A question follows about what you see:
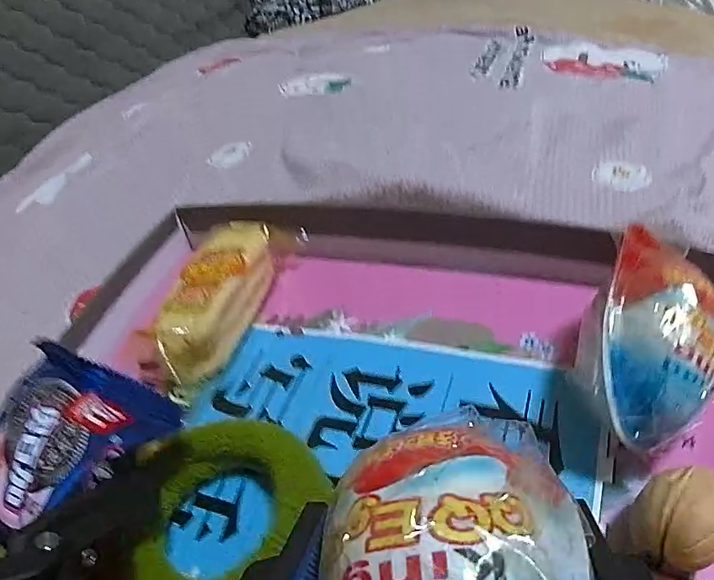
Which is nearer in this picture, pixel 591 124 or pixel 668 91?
pixel 591 124

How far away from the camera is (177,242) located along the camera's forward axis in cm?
28.2

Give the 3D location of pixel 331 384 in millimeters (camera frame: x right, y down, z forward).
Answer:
(-10, 36, 200)

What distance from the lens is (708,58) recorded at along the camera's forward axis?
0.516 m

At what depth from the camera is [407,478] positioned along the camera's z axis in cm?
8.9

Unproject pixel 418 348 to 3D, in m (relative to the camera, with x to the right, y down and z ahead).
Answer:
(0.024, 0.024, 0.205)

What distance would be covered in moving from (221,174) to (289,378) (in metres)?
0.204

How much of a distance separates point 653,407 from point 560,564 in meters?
0.080

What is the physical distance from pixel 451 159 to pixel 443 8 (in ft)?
2.471

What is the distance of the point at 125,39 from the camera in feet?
2.461

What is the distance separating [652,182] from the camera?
265 mm

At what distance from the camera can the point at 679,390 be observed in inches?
5.02

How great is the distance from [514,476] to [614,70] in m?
0.508

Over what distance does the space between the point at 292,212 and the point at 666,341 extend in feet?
0.601

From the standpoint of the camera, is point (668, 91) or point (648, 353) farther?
point (668, 91)

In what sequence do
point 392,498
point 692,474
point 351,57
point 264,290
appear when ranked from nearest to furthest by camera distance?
point 392,498, point 692,474, point 264,290, point 351,57

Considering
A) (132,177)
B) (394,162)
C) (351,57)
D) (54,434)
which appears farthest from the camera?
(351,57)

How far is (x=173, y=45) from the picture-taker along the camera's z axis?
847mm

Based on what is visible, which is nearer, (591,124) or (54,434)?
(54,434)

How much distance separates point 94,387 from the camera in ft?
0.491

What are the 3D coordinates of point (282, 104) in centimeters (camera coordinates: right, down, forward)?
(-7.1, -16.8, 44.6)

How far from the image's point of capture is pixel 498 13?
0.801 m
